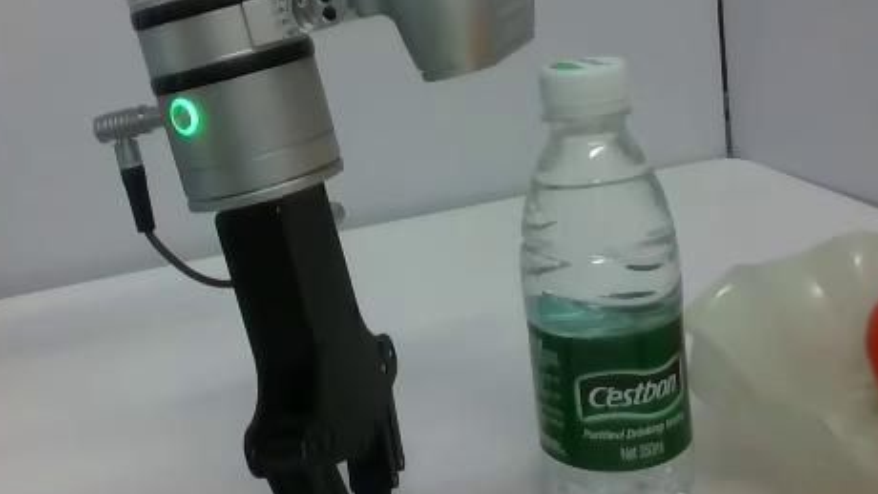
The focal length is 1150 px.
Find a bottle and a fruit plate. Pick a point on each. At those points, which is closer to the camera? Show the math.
Bottle: pixel (598, 258), depth ≈ 42.0 cm
Fruit plate: pixel (779, 365), depth ≈ 52.0 cm
Depths: 42.0 < 52.0
Closer to the camera: bottle
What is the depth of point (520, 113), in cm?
90.9
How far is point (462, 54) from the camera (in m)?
0.367
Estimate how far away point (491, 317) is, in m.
0.676
